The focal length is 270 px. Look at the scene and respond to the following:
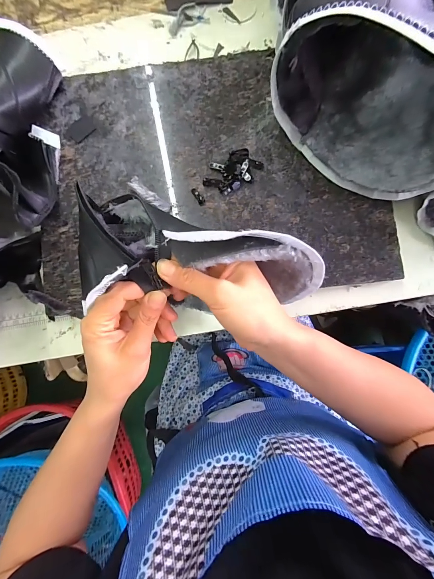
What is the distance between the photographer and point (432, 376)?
0.642m

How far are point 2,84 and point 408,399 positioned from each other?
0.609m

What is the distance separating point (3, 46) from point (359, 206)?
533 millimetres

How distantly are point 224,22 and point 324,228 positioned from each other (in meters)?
0.359

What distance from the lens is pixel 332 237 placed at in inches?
14.65

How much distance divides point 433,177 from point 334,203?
108 mm

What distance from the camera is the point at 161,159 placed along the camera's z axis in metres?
0.391

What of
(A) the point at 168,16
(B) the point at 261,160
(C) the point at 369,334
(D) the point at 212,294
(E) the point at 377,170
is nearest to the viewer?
(D) the point at 212,294

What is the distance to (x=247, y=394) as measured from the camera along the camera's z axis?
0.443 m

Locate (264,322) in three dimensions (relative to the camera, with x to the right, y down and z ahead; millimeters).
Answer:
(39, 26, 222)

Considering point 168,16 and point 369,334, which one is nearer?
point 168,16

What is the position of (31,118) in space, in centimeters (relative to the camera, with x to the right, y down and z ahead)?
(-25.9, -23.8, 38.3)

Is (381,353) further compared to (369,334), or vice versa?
(369,334)

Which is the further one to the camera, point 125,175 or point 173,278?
point 125,175

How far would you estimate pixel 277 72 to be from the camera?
0.315 meters

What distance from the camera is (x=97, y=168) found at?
39.5cm

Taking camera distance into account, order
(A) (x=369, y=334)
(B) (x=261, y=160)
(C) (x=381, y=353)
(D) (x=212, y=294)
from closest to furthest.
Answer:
(D) (x=212, y=294) → (B) (x=261, y=160) → (C) (x=381, y=353) → (A) (x=369, y=334)

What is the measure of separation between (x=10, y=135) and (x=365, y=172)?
1.532ft

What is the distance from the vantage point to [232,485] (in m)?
0.237

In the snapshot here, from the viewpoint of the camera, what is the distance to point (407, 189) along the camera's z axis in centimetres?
33.2

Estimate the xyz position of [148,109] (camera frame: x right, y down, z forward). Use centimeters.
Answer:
(-10.0, -26.1, 39.8)

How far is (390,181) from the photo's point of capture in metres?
0.337

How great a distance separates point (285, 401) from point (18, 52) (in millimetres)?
625
